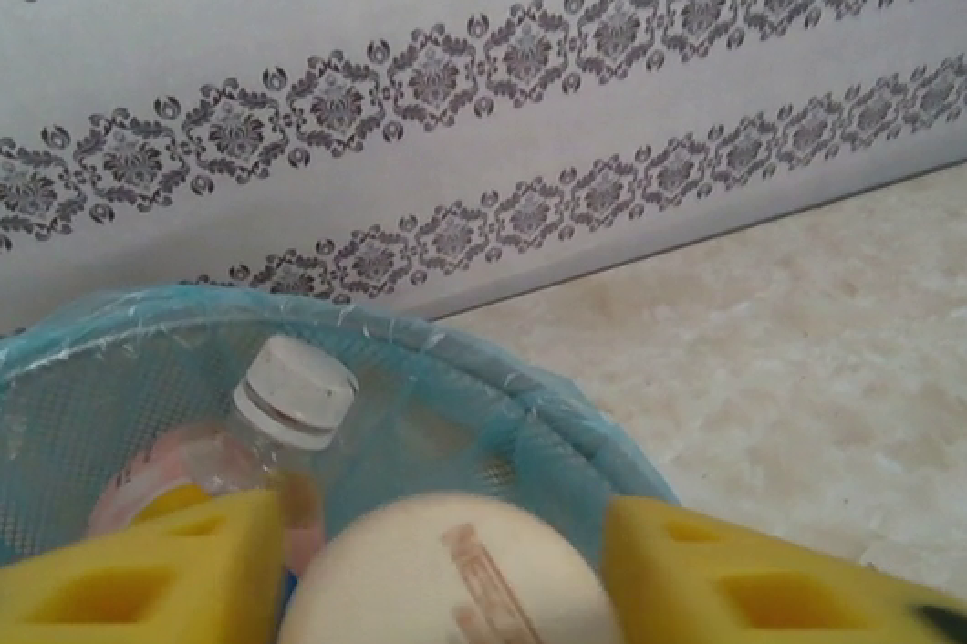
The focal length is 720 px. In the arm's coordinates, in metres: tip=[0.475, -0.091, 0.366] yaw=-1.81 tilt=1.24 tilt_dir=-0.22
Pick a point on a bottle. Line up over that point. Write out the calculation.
Bottle: pixel (449, 610)
Spot straight below the gripper: (442, 530)
Offset right in the picture: about 0.001 m
Offset up in the picture: about -0.014 m
Picture right, in the arm's axes = (cos(yaw), sin(yaw)) = (cos(-1.81), sin(-1.81)) = (-0.237, -0.972)
Picture up, in the arm's axes = (-sin(yaw), cos(yaw)) = (0.972, -0.237)
Move = offset right * picture right + offset up * picture up = 0.001 * (-0.237, -0.972) + (-0.014) * (0.972, -0.237) = (-0.014, 0.002) m
New position = tip + move = (0.475, -0.091) + (-0.014, 0.002) = (0.461, -0.089) m
Length of the move = sqrt((-0.014)^2 + 0.002^2) = 0.014 m
Lined up to begin with (within 0.02 m)? 0.014 < 0.02, so yes
